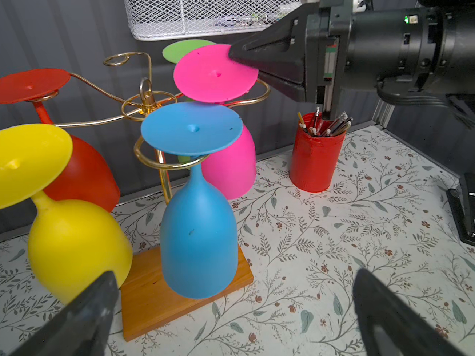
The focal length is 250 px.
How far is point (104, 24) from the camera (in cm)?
41.4
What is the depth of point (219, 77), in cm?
22.3
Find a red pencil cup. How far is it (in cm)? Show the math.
Location: (315, 150)
Edge pixels: (292, 156), (336, 164)
Size in pixels = sqrt((336 - 292)^2 + (164 - 156)^2) = 45 px
Real size: about 9.9 cm
Depth = focal length * real size / size in pixels = 250 * 9.9 / 45 = 55.0 cm
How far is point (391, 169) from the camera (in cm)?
66.5
